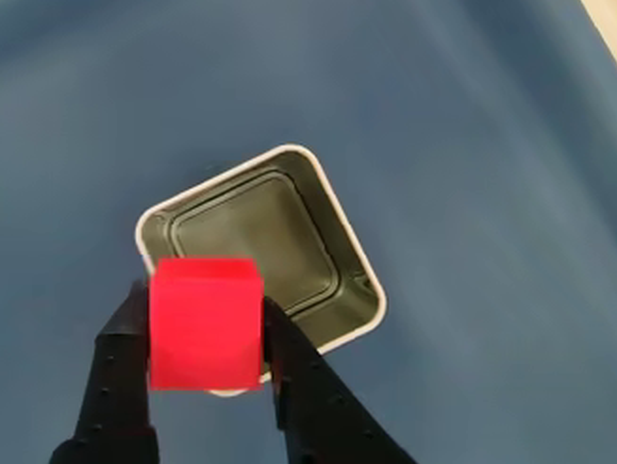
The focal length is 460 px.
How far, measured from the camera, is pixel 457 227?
261 mm

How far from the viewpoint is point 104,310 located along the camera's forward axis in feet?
0.760

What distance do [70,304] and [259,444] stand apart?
0.394 ft

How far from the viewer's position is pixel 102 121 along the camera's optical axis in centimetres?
22.8

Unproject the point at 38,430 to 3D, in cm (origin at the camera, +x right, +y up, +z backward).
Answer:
(-14.0, -10.4, -23.0)

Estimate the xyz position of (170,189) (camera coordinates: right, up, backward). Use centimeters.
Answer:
(-7.2, 2.2, -23.4)

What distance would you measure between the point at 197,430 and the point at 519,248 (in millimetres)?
191

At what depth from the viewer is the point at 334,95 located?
24.8cm

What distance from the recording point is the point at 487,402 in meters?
0.263

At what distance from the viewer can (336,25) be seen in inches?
9.74

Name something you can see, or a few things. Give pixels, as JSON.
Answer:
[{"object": "red cube", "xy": [204, 323]}, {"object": "container", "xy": [342, 248]}]

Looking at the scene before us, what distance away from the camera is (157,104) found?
232 millimetres

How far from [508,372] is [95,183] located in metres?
0.233

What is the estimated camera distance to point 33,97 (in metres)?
0.222
